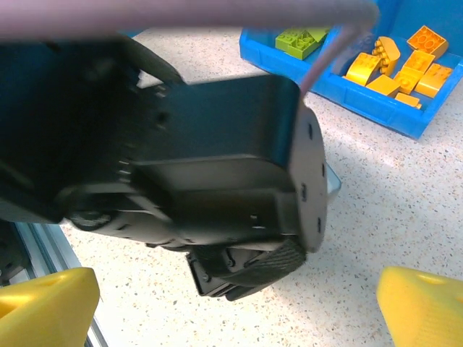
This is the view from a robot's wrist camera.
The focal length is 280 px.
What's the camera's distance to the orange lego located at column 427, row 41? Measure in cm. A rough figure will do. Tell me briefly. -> It's about 45 centimetres away.
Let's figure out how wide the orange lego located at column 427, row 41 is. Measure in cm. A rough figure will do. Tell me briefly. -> 3 centimetres or so.
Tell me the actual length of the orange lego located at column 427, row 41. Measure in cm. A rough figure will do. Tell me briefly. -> I'd put the orange lego located at column 427, row 41 at 6 centimetres.
